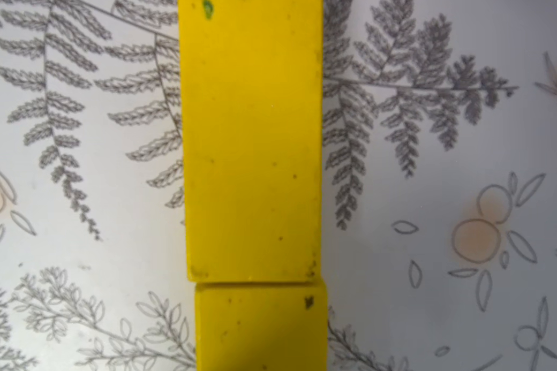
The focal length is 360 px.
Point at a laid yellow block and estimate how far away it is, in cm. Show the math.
Position in the image: (248, 20)
Endpoints: (182, 128), (321, 128)
Apparent size = 321 − 182 = 139 px
Actual size ≈ 3.0 cm
Distance from the camera = focal length × actual size / apparent size = 360 × 3.0 / 139 = 7.8 cm
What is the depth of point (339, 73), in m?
0.092
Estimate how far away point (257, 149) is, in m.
0.078
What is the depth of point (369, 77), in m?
0.092
